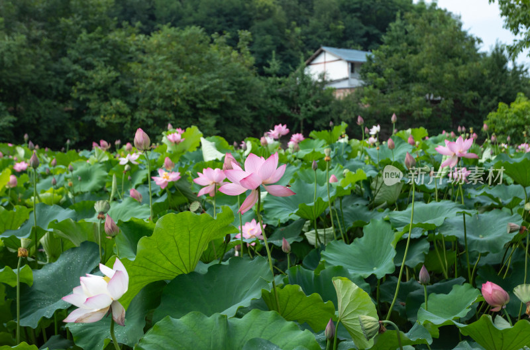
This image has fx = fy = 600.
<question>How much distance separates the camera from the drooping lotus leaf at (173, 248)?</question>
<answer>About 1.69 m</answer>
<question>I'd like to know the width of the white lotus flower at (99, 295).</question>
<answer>About 0.19 m</answer>
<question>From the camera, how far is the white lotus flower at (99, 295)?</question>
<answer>About 1.41 m</answer>
